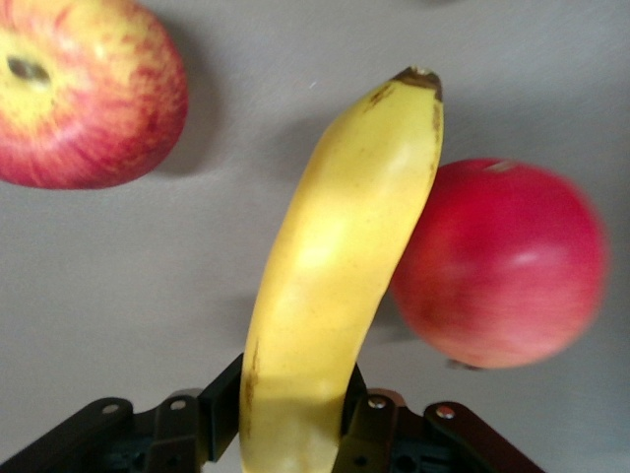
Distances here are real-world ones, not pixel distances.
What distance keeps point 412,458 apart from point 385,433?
15 mm

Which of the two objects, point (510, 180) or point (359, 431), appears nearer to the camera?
point (359, 431)

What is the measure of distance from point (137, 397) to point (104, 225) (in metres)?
0.10

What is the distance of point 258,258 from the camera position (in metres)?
0.19

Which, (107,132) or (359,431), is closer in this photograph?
(359,431)

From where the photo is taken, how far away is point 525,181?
0.13m

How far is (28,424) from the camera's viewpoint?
22.6cm

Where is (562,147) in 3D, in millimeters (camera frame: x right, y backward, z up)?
(113, -175, 43)

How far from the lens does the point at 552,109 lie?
170 mm

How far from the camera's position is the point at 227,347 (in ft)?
0.68

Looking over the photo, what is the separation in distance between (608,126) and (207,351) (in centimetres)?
22.6

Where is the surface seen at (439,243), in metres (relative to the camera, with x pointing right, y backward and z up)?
(0.040, -0.125, -0.001)

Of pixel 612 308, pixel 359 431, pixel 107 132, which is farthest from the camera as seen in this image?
pixel 612 308

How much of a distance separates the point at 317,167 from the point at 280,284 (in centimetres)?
3.6

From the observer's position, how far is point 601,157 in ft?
0.58

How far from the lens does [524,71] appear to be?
16.6 cm

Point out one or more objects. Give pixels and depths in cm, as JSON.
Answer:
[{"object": "banana", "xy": [335, 266], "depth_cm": 10.9}]

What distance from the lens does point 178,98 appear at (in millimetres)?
136
